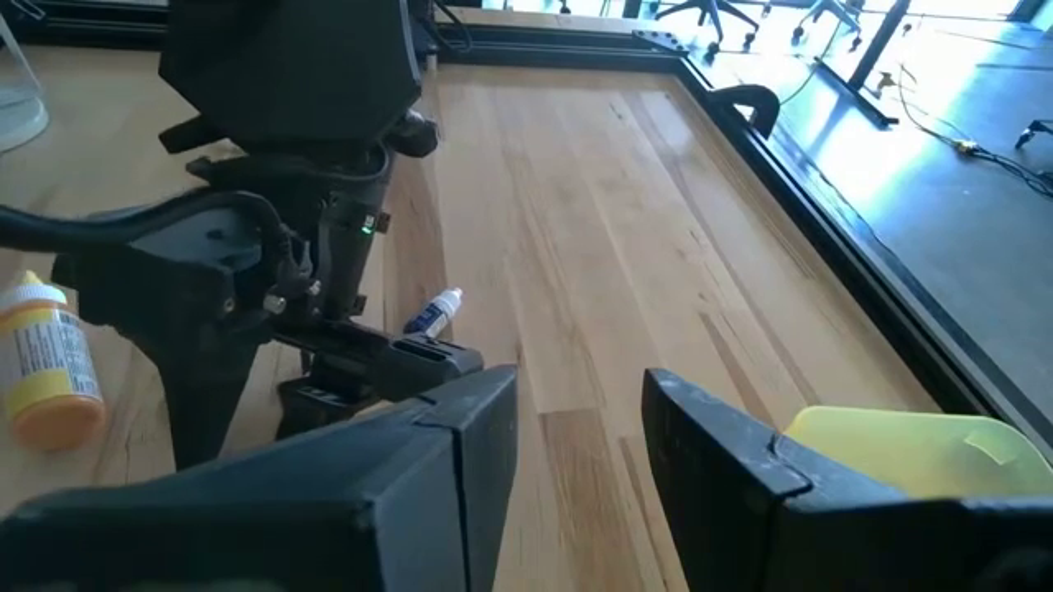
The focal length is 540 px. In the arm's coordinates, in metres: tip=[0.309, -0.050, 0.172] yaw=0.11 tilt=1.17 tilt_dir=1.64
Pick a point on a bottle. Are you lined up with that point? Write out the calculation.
Bottle: at (50, 385)
Where the gripper would land if it went straight down: below the picture
Gap right in the picture: about -0.233 m
Gap up in the picture: about 0.087 m
Picture right, in the arm's axes = (cos(yaw), sin(yaw)) = (cos(0.11), sin(0.11)) = (0.994, 0.110)
Picture up, in the arm's axes = (-sin(yaw), cos(yaw)) = (-0.110, 0.994)
Move = gap right * picture right + gap up * picture up = -0.233 * (0.994, 0.110) + 0.087 * (-0.110, 0.994) = (-0.241, 0.061) m
Goal = tip + move = (0.309, -0.050) + (-0.241, 0.061) = (0.068, 0.011) m
Length of the move = sqrt((-0.241)^2 + 0.061^2) = 0.249 m
Lined up (within 0.02 m)? 0.249 >= 0.02, so no
